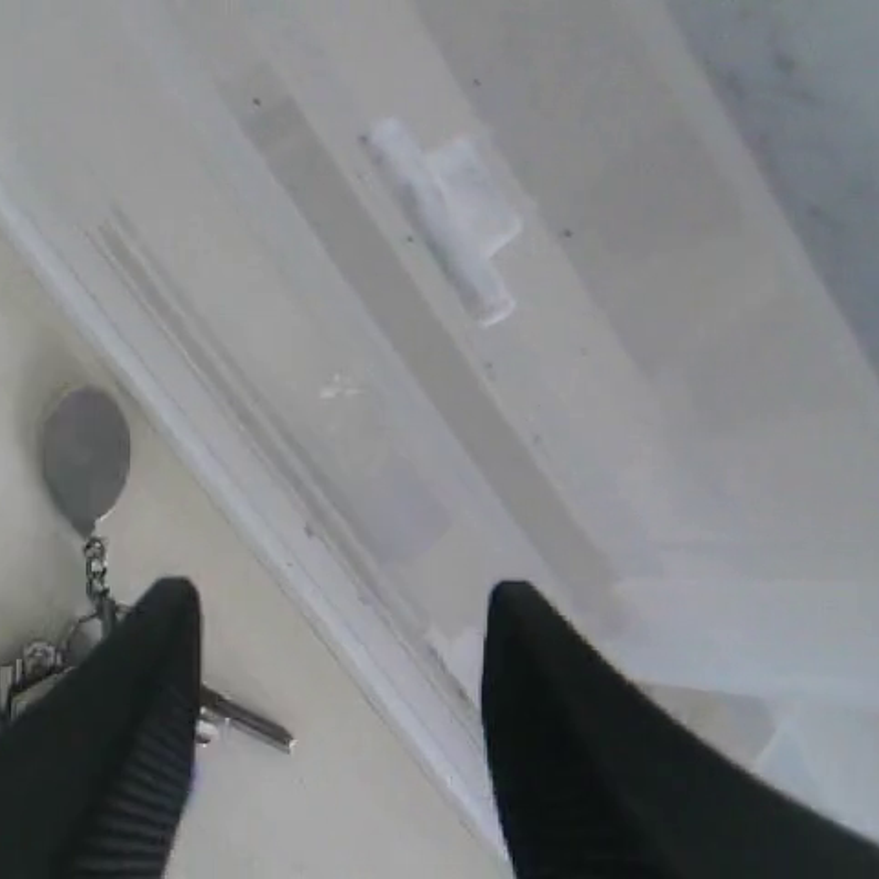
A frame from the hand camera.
measured depth of the tag seen at (85, 458) - 26 cm.
the white tab handle seen at (447, 211) L-R distance from jaws - 1 cm right.
the white tab handle seen at (447, 211) vert. offset from the tool axis, wrist cam - 5 cm up.
L/R of the tag seen at (85, 458) w.r.t. gripper - Left.
